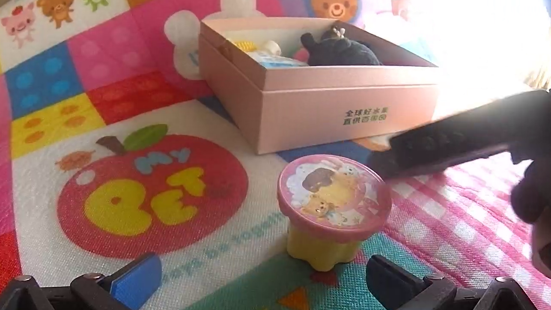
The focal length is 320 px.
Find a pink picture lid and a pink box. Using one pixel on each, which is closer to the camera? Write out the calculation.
Pink picture lid: at (331, 197), depth ≈ 14.3 cm
Pink box: at (284, 108), depth ≈ 22.5 cm
Depths: 14.3 < 22.5
Answer: pink picture lid
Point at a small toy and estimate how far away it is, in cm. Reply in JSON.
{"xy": [336, 50], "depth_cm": 28.2}
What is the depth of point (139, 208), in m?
0.19
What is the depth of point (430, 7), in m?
0.51
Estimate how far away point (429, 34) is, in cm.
52.3
